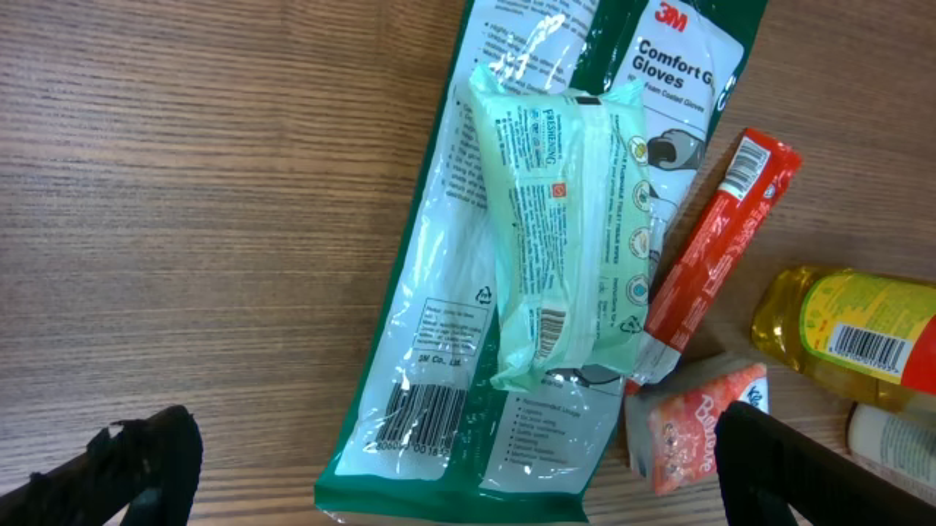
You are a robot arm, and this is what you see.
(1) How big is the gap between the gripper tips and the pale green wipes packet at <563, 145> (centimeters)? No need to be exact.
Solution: Approx. 12 cm
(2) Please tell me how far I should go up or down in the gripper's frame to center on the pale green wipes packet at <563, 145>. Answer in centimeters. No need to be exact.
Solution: Up by 3 cm
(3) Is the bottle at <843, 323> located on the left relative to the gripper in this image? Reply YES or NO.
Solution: NO
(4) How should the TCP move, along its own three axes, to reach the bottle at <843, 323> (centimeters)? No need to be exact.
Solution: Right by 18 cm, then down by 6 cm, then forward by 12 cm
